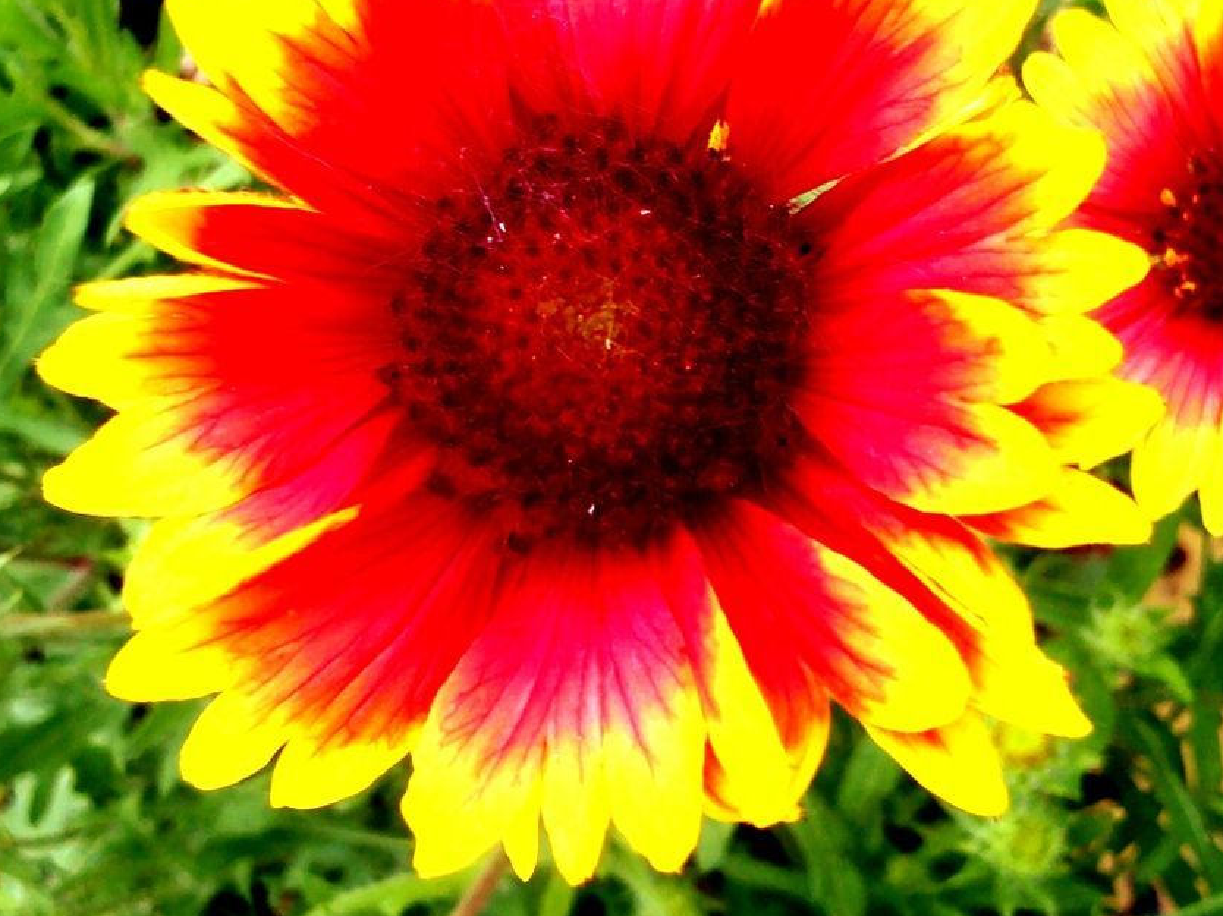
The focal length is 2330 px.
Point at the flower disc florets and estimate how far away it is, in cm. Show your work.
Position in the image: (604, 336)
Opposite edges: (511, 543), (698, 153)
Apparent size = sqrt((698 - 511)^2 + (543 - 153)^2) = 433 px
True size: about 3.5 cm
Depth = focal length * true size / apparent size = 2330 * 3.5 / 433 = 18.8 cm
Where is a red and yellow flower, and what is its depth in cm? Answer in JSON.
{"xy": [604, 337], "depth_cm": 18.3}
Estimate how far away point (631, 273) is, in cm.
18.5
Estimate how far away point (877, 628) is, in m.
0.17
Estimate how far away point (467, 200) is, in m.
0.19
